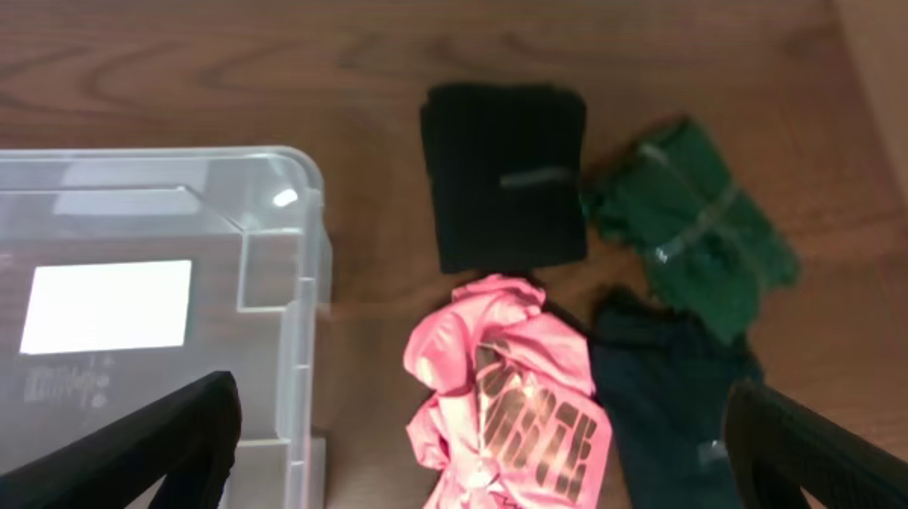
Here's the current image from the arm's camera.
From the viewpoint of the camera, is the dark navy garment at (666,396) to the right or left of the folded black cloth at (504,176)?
Right.
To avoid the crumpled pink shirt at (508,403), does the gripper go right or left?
Left.
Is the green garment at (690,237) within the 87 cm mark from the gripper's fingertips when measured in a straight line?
Yes.
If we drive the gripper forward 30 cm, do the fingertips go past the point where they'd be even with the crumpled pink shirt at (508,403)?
Yes.
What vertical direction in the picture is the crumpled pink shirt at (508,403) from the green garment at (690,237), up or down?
Down.
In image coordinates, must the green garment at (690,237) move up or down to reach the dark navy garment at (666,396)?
Down.
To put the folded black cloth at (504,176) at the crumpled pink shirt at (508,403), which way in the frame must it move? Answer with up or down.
Down.
